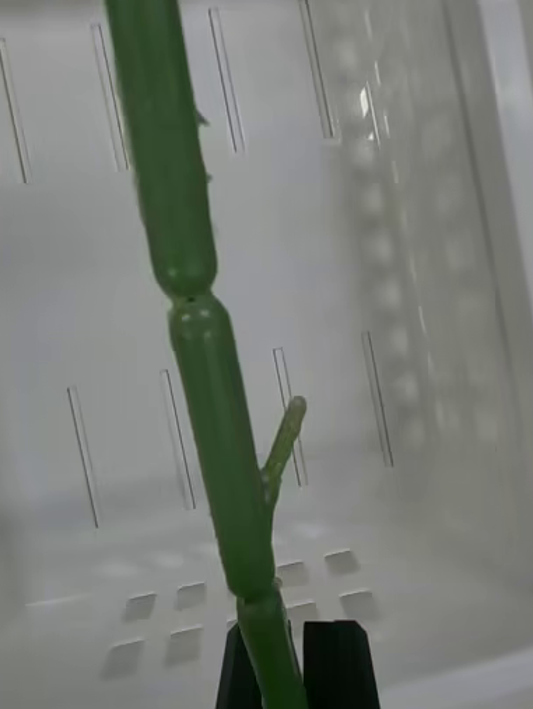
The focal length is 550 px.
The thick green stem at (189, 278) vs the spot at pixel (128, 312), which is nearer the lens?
The thick green stem at (189, 278)
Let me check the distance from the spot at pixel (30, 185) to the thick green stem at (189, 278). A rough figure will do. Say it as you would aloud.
Two hundred fifty-two millimetres
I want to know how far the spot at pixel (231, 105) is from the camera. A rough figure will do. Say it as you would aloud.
Two hundred eighty-six millimetres
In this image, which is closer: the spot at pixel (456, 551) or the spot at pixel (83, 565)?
The spot at pixel (456, 551)
